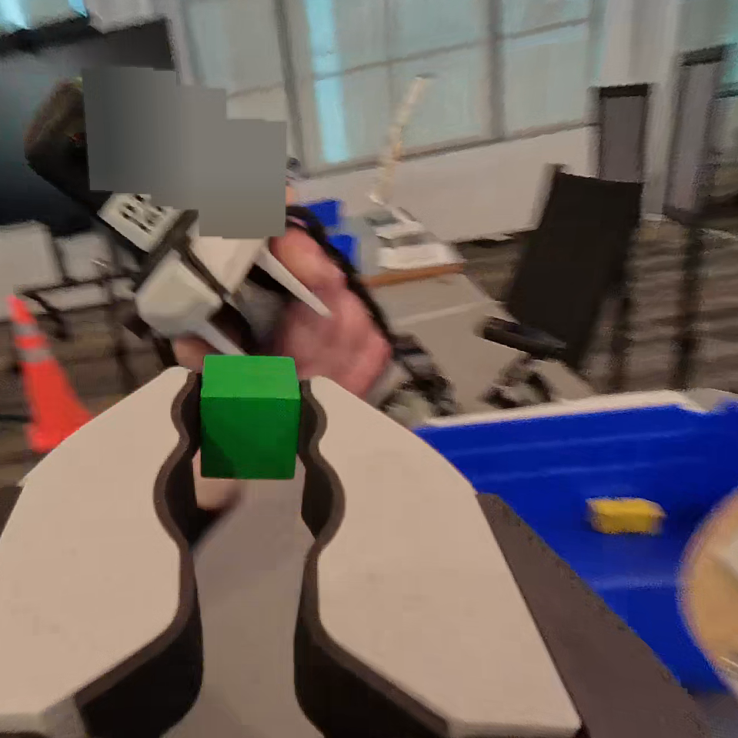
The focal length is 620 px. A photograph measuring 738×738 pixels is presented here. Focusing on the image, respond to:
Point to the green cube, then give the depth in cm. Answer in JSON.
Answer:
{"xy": [248, 416], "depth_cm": 12.1}

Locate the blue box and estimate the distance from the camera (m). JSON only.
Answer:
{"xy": [547, 448], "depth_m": 0.569}

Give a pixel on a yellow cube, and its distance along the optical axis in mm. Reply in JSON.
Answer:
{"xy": [622, 515], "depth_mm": 557}

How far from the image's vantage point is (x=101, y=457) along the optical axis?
0.093 metres

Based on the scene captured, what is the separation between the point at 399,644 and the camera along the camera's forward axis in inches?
2.80

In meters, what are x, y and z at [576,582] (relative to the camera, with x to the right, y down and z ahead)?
(0.025, 0.028, 0.085)

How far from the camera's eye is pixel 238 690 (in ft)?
1.380

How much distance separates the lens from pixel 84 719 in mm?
57

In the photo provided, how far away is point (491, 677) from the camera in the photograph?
0.070 m

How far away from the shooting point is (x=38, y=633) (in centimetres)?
6.3

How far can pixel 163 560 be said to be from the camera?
0.076 meters

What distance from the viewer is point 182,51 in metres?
4.688
